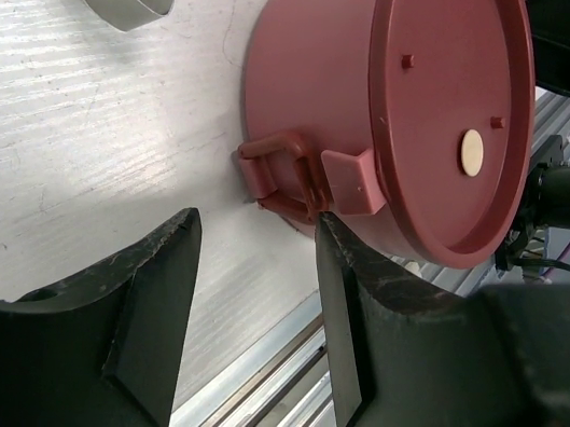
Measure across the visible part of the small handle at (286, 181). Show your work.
Physical size ≈ 3.6 cm
Edge pixels: (272, 135), (298, 221)
Apparent size = √((298 - 272)² + (221 - 135)²) = 90 px
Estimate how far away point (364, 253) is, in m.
0.10
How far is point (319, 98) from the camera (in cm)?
14.7
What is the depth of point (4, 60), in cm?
12.1
